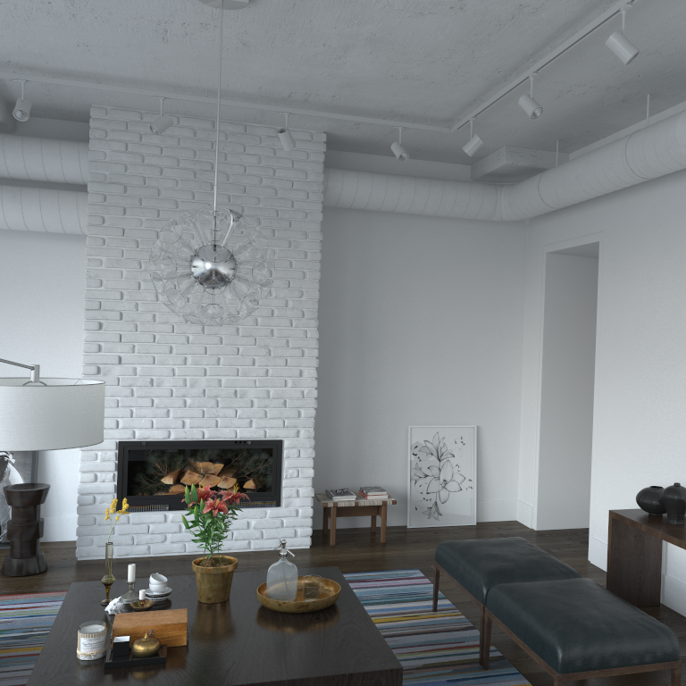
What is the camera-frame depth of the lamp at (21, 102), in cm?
482.6
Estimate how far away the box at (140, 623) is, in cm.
317.0
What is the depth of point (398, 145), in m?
5.551
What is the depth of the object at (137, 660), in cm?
299.5
